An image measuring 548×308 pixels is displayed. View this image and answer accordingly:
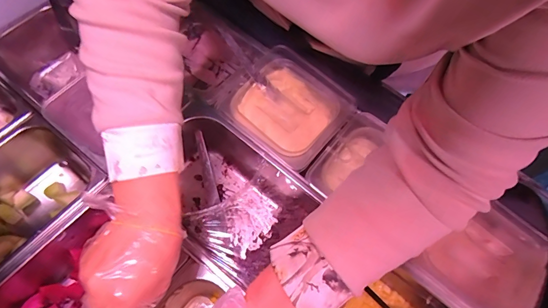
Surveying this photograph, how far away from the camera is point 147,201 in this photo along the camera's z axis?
12.42 inches

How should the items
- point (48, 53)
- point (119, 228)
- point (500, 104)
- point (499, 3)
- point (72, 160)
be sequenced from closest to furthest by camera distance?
point (499, 3)
point (500, 104)
point (119, 228)
point (72, 160)
point (48, 53)

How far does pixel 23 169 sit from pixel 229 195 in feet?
1.095

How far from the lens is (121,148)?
0.315 metres

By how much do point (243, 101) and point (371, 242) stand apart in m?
0.355

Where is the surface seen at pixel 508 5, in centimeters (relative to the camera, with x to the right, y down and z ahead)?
(14.0, -8.9, 20.9)

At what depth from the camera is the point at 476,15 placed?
0.232 meters

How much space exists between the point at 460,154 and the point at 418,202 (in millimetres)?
54

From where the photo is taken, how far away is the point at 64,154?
59.0cm

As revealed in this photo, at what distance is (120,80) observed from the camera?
0.316 metres

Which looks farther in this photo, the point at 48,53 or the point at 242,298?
the point at 48,53

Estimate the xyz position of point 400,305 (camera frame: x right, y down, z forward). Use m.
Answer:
(0.193, 0.230, 0.530)

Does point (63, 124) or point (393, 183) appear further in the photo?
point (63, 124)

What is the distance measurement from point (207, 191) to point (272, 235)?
0.131 meters

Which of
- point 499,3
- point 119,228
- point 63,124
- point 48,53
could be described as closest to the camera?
point 499,3

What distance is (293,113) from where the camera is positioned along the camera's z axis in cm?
59.0

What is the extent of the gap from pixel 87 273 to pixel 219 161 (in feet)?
1.137

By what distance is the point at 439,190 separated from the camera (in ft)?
0.994

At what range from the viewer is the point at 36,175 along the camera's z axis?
57.1 cm

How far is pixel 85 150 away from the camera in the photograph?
495mm

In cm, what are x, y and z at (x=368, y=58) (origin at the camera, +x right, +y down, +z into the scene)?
(9.4, -9.5, 34.7)

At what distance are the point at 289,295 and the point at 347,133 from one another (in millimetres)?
294
